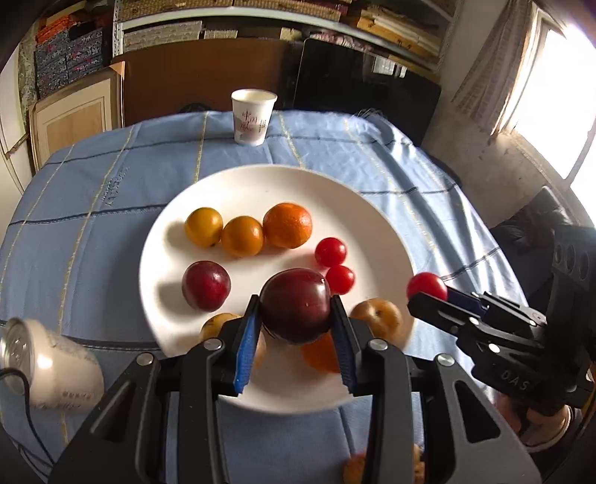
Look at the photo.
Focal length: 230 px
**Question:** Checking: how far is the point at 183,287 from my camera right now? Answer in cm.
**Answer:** ~16.1 cm

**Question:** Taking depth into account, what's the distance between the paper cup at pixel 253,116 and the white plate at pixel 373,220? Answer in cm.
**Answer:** ~23.7 cm

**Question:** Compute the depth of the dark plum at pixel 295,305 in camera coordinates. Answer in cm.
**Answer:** ~10.3 cm

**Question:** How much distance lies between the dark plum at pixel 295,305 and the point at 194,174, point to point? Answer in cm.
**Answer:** ~26.7 cm

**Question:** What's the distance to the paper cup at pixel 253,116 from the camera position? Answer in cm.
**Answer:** ~31.2 cm

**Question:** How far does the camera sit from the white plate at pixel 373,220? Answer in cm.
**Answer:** ~25.8 cm

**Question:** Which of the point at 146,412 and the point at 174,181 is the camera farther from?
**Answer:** the point at 174,181

